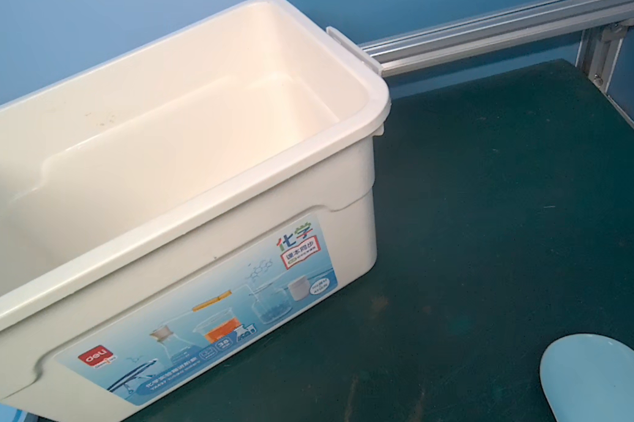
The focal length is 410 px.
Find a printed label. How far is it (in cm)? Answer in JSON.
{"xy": [186, 329], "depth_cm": 29.2}
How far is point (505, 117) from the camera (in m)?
0.482
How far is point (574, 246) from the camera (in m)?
0.363
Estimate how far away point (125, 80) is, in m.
0.374
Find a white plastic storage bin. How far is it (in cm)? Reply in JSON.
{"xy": [92, 274], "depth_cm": 21.1}
